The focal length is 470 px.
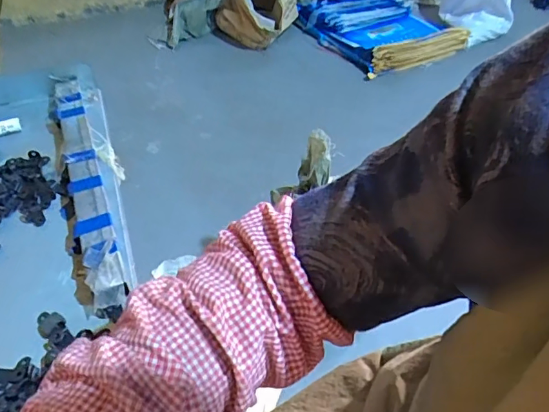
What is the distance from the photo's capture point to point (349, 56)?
214.5 centimetres

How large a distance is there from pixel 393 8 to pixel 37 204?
2.278 metres

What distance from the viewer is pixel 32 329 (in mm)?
363

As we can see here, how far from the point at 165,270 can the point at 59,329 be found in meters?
0.731

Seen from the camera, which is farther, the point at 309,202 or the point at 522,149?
the point at 309,202

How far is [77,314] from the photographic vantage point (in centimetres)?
37.3

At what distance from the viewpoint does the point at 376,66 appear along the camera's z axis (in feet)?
6.558

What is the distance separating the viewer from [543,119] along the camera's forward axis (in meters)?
0.207

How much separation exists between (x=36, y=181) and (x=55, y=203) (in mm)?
37

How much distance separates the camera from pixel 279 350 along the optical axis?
32.5 centimetres

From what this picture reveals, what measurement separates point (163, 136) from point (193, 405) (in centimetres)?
161.9

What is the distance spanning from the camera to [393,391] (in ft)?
1.584

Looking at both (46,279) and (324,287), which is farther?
(46,279)

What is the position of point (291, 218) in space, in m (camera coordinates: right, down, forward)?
(0.011, 0.008, 0.328)

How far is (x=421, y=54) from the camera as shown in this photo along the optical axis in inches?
83.32

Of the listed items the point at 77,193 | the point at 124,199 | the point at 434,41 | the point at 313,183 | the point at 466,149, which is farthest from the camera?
the point at 434,41

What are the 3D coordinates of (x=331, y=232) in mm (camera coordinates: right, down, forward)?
(35, 17, 300)

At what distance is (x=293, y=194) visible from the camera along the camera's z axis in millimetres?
1049

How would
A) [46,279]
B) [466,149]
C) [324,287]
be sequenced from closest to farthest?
[466,149], [324,287], [46,279]

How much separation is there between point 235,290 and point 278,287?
1.15 inches

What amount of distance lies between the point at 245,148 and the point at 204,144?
0.175 meters

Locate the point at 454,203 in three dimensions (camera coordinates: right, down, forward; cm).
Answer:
(9.2, -0.1, 24.6)

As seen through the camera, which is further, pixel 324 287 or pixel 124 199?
pixel 124 199
